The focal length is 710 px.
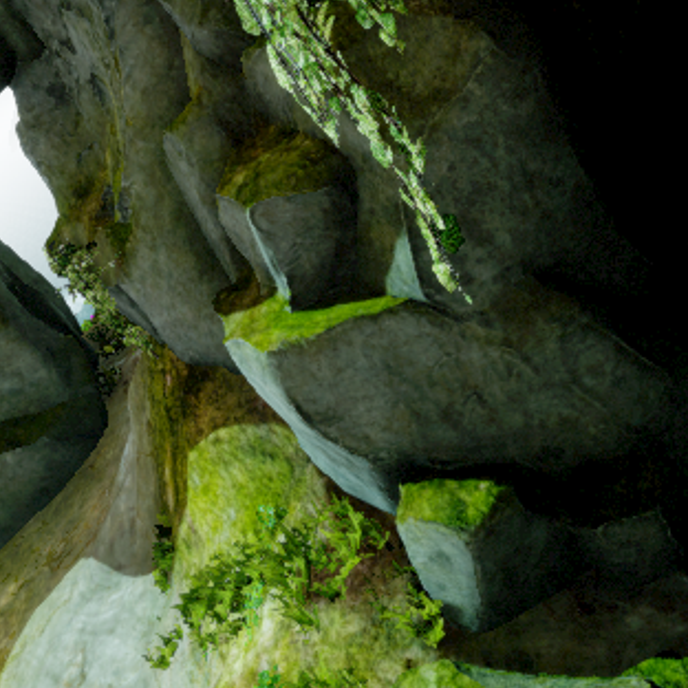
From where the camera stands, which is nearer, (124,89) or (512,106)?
(512,106)

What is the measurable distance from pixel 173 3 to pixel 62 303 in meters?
15.1

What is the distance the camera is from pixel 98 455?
14362mm

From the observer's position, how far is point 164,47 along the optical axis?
7.54 metres

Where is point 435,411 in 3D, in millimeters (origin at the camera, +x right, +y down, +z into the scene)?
(727, 519, 6282)

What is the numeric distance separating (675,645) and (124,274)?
6.86m

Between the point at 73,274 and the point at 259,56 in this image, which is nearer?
the point at 259,56

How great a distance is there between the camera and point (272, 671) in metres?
7.13

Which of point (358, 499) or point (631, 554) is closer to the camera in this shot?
point (631, 554)

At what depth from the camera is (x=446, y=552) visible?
6148 millimetres

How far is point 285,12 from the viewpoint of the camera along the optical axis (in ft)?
9.94

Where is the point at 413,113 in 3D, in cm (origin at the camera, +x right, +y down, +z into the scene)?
(50, -172, 517)

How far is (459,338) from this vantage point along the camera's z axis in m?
5.95

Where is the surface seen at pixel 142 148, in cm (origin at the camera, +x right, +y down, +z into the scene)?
(-247, -241, 815)

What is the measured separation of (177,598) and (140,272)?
4.27 meters

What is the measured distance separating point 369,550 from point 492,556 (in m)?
1.65

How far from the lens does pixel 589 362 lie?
19.7 ft

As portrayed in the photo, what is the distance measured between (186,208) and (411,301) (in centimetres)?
351

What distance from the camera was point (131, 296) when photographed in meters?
9.23

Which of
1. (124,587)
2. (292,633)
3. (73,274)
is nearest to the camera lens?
(292,633)

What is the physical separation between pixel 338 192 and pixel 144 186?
3.63 m

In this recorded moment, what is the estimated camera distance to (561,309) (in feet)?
19.1

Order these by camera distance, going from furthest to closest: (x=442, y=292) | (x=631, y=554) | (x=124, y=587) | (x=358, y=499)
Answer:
(x=124, y=587)
(x=358, y=499)
(x=631, y=554)
(x=442, y=292)
